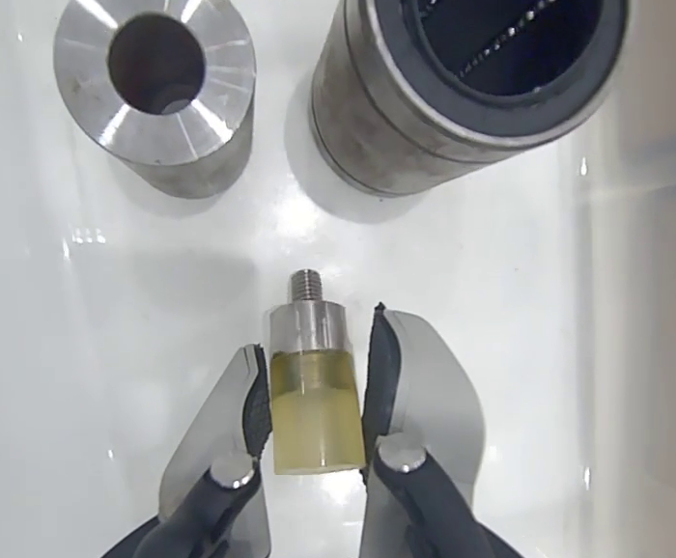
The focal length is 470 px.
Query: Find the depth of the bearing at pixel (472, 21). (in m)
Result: 0.118
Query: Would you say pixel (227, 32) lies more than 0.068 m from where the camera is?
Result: yep
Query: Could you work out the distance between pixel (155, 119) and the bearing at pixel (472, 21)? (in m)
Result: 0.078
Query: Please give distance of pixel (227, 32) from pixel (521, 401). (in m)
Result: 0.143
